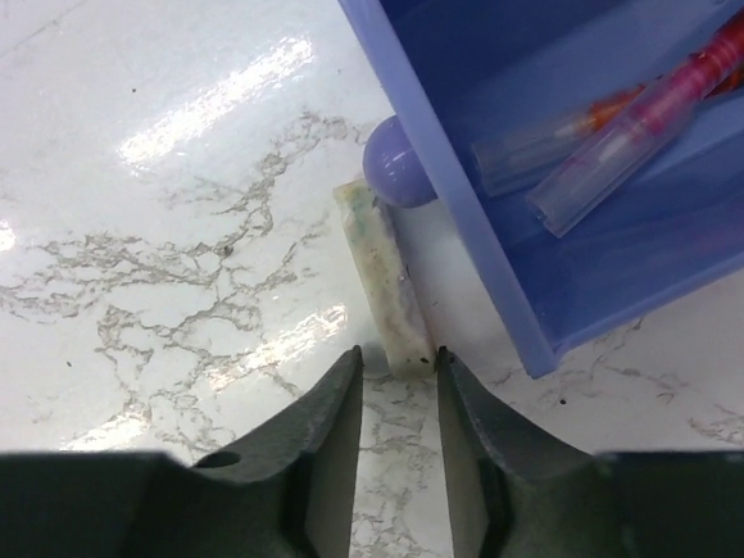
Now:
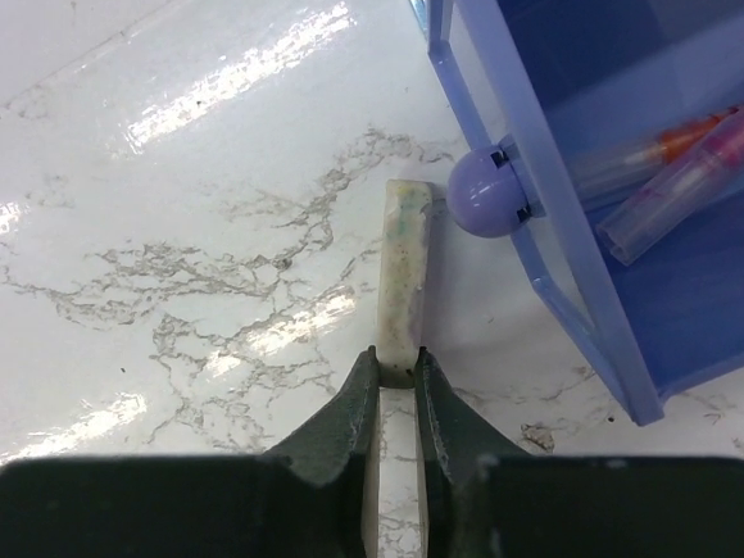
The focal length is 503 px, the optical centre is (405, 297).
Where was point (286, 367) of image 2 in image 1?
[232, 356]
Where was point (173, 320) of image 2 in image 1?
[117, 311]
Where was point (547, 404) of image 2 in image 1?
[496, 388]
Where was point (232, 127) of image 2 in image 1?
[168, 114]
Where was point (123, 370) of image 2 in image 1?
[69, 364]
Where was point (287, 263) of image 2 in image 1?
[229, 250]
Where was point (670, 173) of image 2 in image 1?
[597, 142]
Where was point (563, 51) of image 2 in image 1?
[491, 27]
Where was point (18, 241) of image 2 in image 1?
out of view
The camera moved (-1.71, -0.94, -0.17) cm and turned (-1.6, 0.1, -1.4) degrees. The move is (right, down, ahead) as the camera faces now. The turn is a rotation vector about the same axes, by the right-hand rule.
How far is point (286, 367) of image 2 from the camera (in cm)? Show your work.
Same point in image 1: (232, 356)
Lens distortion: small
Without the rotation = (232, 356) rotated by (1.6, -0.1, 1.4) degrees = (230, 338)
Shift in x = 230 − 286 = -56 px
Pixels from centre = 230 − 405 = -175 px
Depth = (focal length × move right − pixels from centre × move ahead) ÷ shift = (503 × (-1.71) − (-175) × (-0.17)) ÷ (-56) = (-860.13 − 29.75) ÷ (-56) = -889.88 ÷ (-56) = 15.9 cm
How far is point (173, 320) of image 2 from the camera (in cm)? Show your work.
Same point in image 1: (117, 311)
Lens distortion: small
Without the rotation = (117, 311) rotated by (1.6, -0.1, 1.4) degrees = (116, 290)
Shift in x = 116 − 173 = -57 px
Pixels from centre = 116 − 405 = -289 px
Depth = (focal length × move right − pixels from centre × move ahead) ÷ shift = (503 × (-1.71) − (-289) × (-0.17)) ÷ (-57) = (-860.13 − 49.13) ÷ (-57) = -909.26 ÷ (-57) = 16.0 cm
